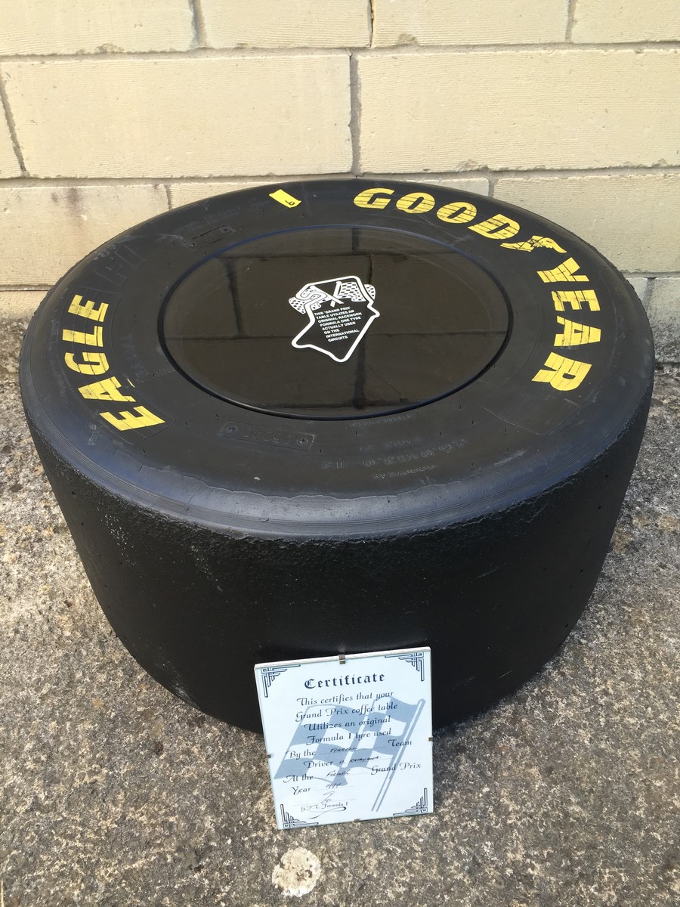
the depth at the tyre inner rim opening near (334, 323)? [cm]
130.5 centimeters.

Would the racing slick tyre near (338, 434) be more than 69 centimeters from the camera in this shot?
Yes.

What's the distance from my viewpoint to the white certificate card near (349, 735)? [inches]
48.3 inches.

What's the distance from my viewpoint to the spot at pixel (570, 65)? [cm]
160.4 centimeters.

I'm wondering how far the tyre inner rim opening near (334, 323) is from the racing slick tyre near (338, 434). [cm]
19.0 centimeters.

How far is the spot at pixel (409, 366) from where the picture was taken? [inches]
49.2 inches.

